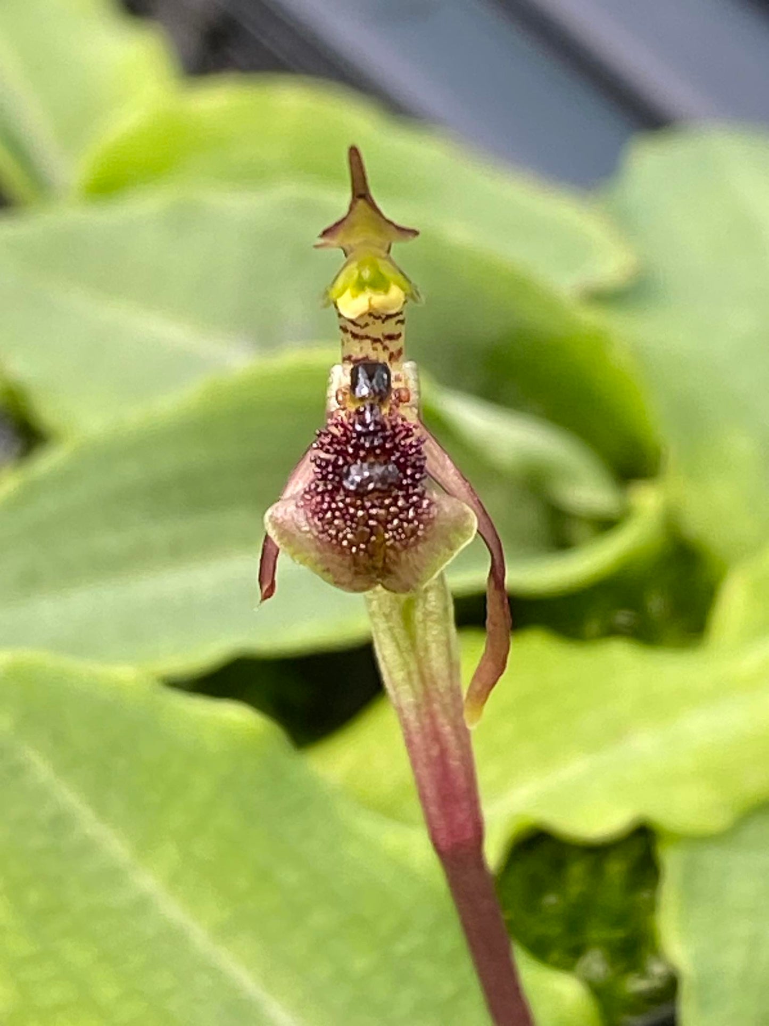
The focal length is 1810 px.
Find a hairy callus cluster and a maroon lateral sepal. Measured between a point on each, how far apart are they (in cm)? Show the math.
Hairy callus cluster: pixel (369, 484), depth ≈ 8.5 cm
Maroon lateral sepal: pixel (493, 582), depth ≈ 8.9 cm
Offset across the image ≈ 0.8 cm
Depth offset = 8.9 − 8.5 = 0.4 cm
Total distance = √(offset across the image² + depth offset²) = √(0.8² + 0.4²) = 0.9 cm
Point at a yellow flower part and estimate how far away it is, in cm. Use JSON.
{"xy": [370, 286], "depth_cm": 8.8}
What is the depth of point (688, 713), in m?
0.119
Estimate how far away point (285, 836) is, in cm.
10.7
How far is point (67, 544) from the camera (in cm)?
13.0
